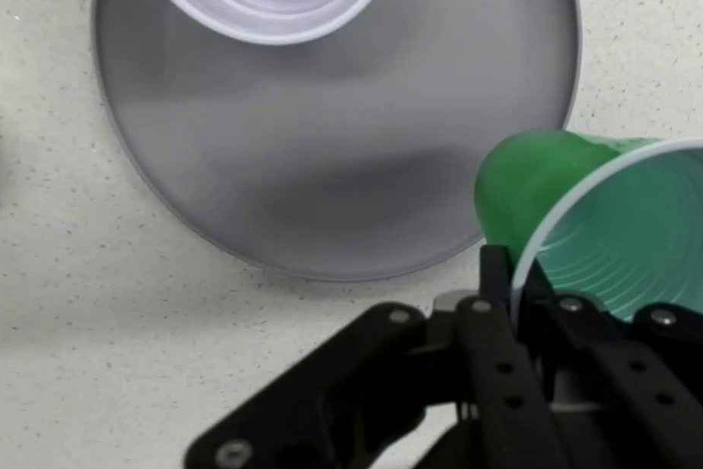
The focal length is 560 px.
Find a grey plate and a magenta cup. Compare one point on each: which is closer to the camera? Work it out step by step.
Grey plate: pixel (309, 146), depth ≈ 33.7 cm
Magenta cup: pixel (285, 8), depth ≈ 23.5 cm
Compare the depths: 23.5 < 33.7
Closer to the camera: magenta cup
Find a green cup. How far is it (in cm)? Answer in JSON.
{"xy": [686, 223], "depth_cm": 19.9}
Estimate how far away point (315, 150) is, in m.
0.339
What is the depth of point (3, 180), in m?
0.329
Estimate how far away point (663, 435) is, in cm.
7.9
